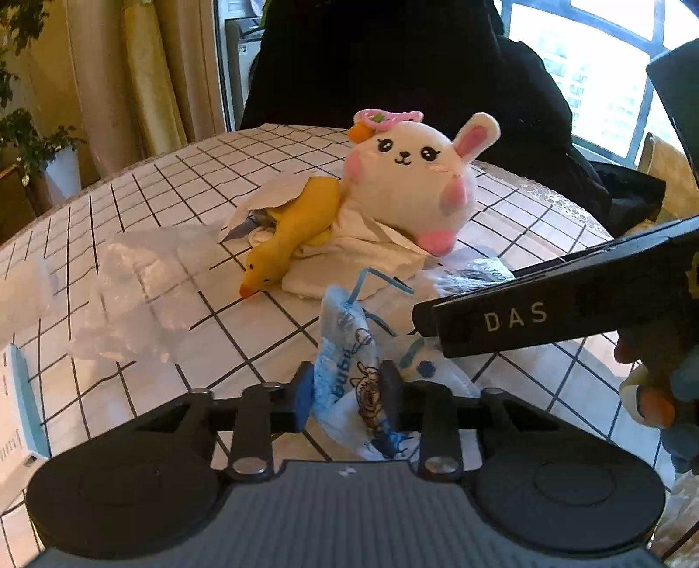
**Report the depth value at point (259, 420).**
About 76 mm.

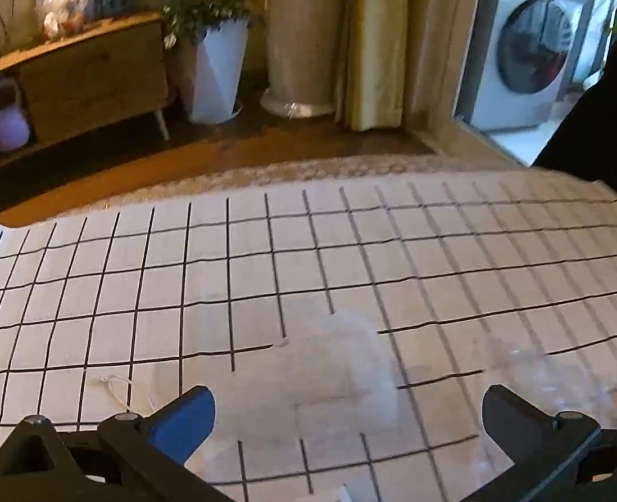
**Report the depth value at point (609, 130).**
About 489 mm.

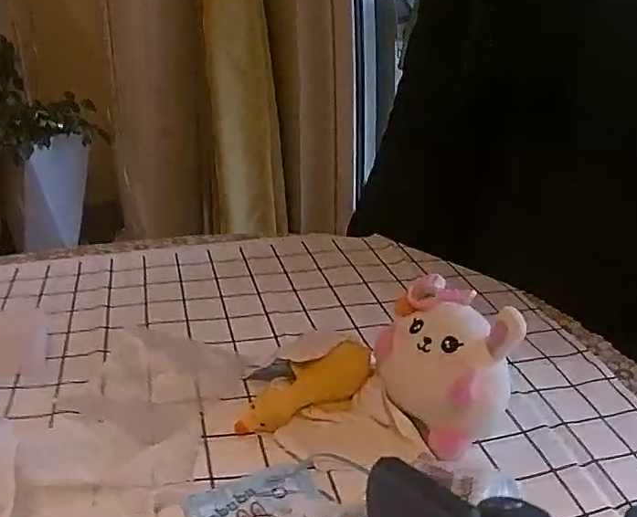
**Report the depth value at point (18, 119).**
About 1760 mm.

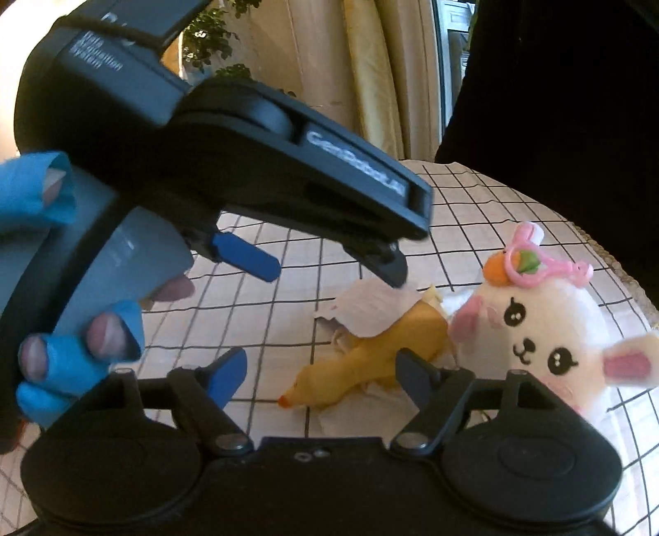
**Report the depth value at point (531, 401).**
About 70 mm.

